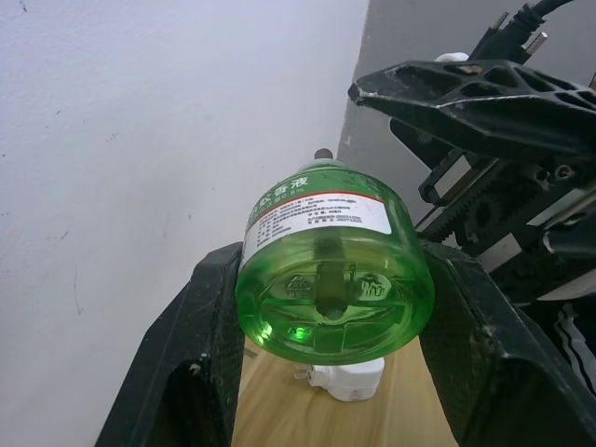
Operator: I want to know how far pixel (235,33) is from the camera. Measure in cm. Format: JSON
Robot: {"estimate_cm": 30.1}
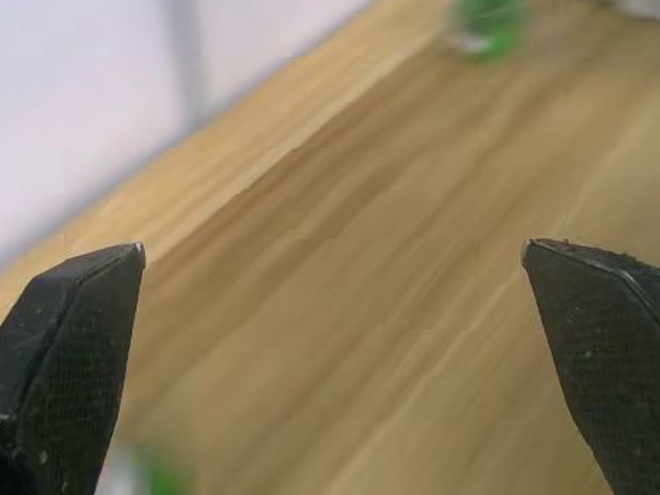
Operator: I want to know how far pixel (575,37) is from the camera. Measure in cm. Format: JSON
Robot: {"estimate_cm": 38.2}
